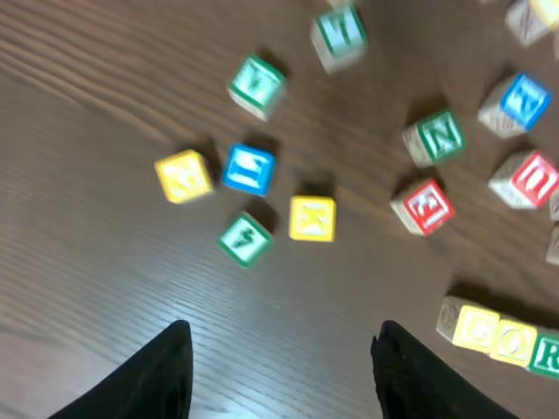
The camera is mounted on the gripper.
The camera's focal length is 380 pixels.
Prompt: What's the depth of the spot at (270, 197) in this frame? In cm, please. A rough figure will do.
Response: 30 cm.

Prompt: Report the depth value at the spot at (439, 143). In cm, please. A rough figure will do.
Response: 27 cm.

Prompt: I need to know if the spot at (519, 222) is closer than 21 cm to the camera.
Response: No.

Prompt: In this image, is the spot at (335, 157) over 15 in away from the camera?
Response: No.

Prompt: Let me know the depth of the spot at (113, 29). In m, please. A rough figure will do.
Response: 0.30 m.

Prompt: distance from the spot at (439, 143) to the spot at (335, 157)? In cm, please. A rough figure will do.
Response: 8 cm.

